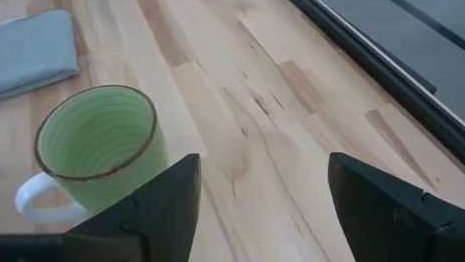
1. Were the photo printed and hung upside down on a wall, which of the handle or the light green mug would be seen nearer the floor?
The light green mug
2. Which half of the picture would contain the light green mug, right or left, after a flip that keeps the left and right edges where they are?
Left
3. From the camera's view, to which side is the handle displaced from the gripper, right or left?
Left
